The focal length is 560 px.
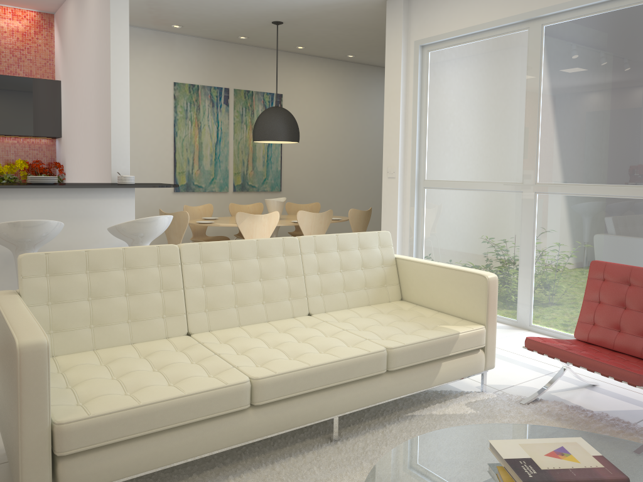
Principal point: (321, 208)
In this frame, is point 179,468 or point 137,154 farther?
point 137,154

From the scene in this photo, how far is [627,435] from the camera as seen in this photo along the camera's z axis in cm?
286

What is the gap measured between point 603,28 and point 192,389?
12.9 ft

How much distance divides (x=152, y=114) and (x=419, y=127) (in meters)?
3.71

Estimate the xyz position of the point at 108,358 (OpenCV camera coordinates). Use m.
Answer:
(-1.01, 0.71, 2.63)

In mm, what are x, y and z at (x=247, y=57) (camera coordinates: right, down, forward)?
(-1090, -2228, 8212)

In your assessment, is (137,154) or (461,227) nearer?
(461,227)

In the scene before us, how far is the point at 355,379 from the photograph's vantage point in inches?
107

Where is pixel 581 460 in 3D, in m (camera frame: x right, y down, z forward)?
(0.80, 0.78, 1.72)

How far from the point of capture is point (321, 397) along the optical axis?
8.60 ft

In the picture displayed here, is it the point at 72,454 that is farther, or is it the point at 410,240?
the point at 410,240

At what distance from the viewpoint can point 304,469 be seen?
247cm

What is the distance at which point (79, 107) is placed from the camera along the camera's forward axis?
18.8 feet

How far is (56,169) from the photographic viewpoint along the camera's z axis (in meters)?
6.81

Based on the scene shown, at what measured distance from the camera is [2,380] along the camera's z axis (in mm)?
2272

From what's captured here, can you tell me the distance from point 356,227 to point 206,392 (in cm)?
474

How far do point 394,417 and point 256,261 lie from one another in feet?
3.84

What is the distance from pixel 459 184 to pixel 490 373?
2.13 meters

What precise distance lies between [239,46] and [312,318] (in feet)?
18.9

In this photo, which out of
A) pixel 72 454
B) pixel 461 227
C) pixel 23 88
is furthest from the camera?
pixel 23 88

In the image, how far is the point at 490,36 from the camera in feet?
16.6

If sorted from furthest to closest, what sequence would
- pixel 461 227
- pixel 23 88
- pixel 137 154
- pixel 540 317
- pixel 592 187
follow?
pixel 137 154 > pixel 23 88 > pixel 461 227 > pixel 540 317 > pixel 592 187

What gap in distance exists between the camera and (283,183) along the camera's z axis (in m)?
8.71
